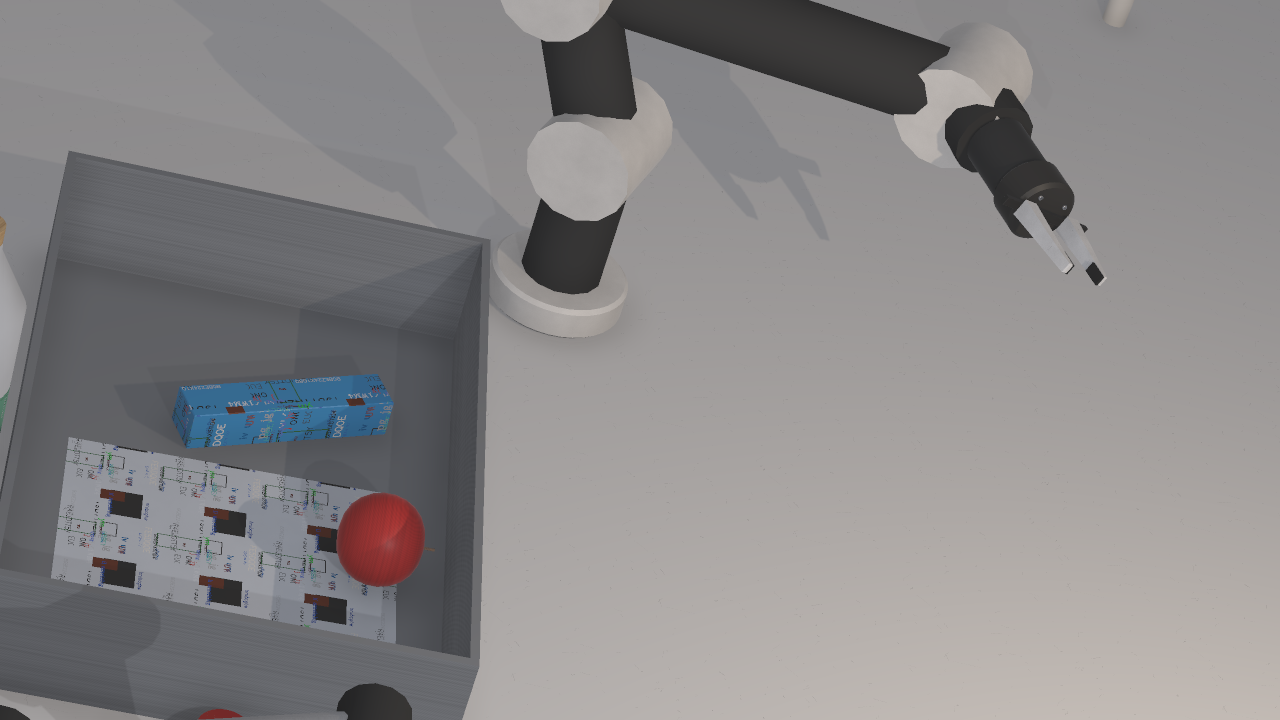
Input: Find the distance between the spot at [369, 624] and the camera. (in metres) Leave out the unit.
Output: 3.10
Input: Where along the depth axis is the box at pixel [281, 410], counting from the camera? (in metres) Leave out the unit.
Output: 3.24
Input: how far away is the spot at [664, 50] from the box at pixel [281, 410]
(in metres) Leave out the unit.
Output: 0.91
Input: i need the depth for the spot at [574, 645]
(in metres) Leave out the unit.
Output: 3.16
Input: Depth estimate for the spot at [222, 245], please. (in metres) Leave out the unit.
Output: 3.39
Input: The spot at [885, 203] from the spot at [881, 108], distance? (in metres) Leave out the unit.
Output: 0.41
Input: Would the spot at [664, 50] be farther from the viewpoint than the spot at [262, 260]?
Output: Yep
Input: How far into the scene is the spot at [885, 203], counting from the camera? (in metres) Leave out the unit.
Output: 3.86
